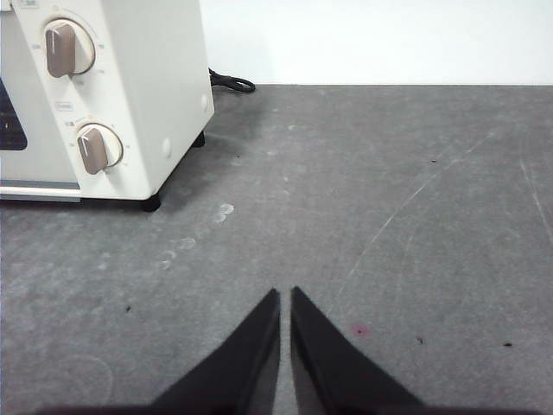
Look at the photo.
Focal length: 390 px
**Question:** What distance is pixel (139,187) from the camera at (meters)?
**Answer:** About 0.331 meters from the camera.

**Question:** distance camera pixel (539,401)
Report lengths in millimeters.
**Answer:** Its depth is about 210 millimeters.

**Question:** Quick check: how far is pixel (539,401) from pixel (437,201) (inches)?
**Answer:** Around 7.7 inches, point to point.

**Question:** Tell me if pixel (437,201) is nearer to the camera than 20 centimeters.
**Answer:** No.

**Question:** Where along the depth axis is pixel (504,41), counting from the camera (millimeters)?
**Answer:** The depth is 623 millimeters.

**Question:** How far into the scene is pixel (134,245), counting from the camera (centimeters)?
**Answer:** It's about 32.9 centimeters away.

